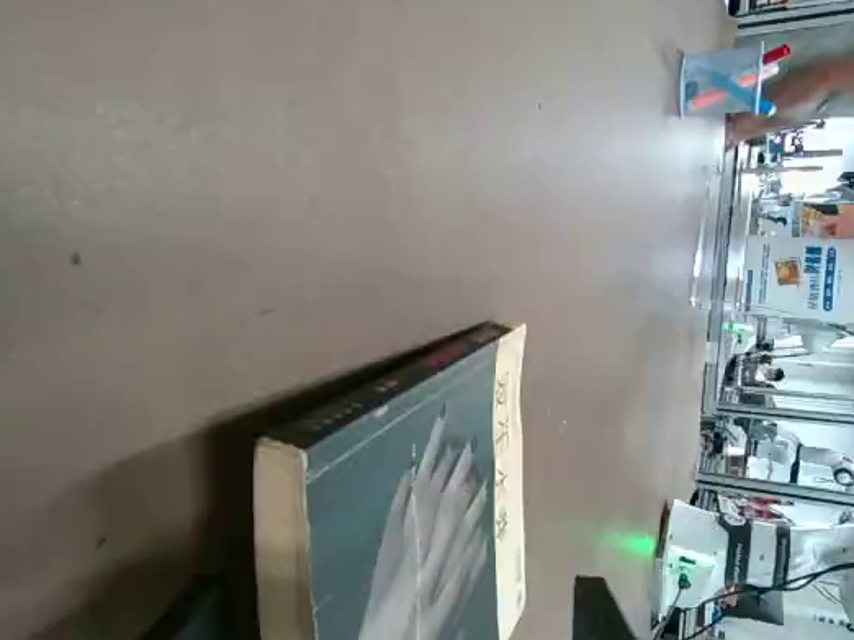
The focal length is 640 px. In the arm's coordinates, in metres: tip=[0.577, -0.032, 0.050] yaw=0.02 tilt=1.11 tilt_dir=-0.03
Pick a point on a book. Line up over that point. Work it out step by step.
Book: at (404, 572)
Going straight down, the gripper lands at: (348, 575)
Offset right in the picture ≈ 0.038 m
Offset up in the picture ≈ -0.017 m
Picture right, in the arm's axes = (cos(yaw), sin(yaw)) = (cos(0.02), sin(0.02)) = (1.000, 0.020)
Picture up, in the arm's axes = (-sin(yaw), cos(yaw)) = (-0.020, 1.000)
Move = offset right × picture right + offset up × picture up = 0.038 × (1.000, 0.020) + (-0.017) × (-0.020, 1.000) = (0.038, -0.016) m
New position = tip + move = (0.577, -0.032) + (0.038, -0.016) = (0.615, -0.048) m
Distance to move = √(0.038² + (-0.016)²) = 0.041 m
Lined up before moving (within 0.02 m)? 0.041 ≥ 0.02, so no
